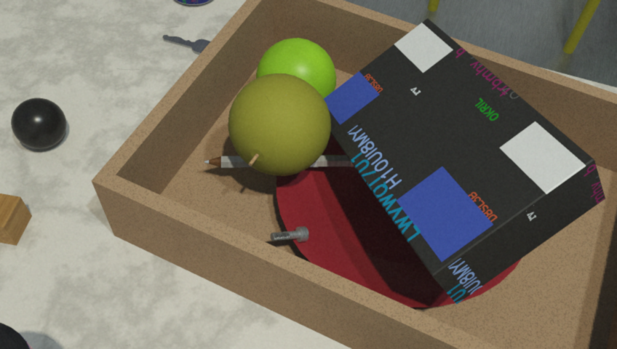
In terms of distance to the camera, which is greater: the bolt seen at (297,234) or the key seen at (188,43)? Answer in a sentence.
It would be the key.
What's the camera depth reading for the box seen at (459,159) (inches)? Answer in a sentence.
I'd estimate 15.2 inches.
What is the depth value of the ball seen at (38,123) (inches)? Tell me briefly.
Approximately 19.4 inches.
